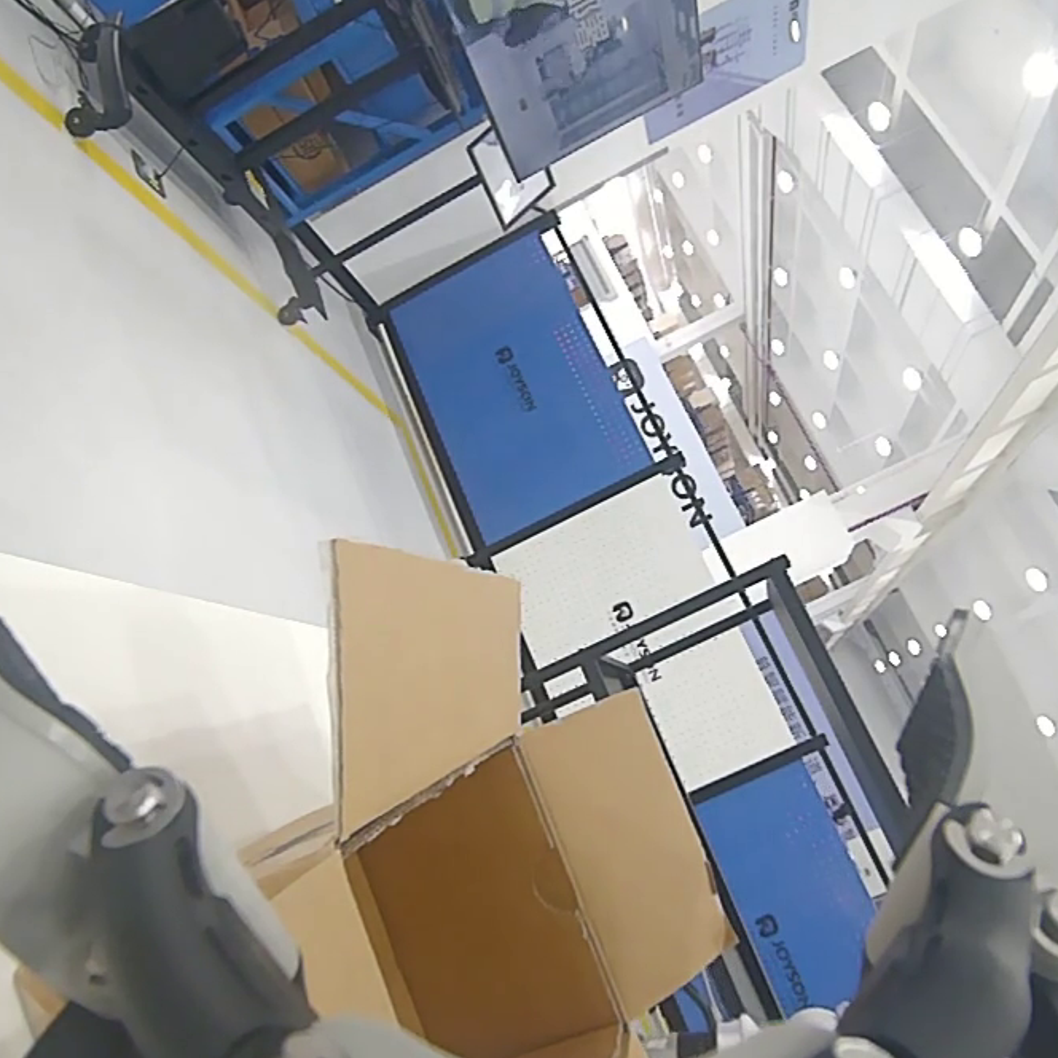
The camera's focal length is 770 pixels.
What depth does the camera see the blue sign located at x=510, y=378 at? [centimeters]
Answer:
366.7 cm
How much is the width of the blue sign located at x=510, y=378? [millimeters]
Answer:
872 mm
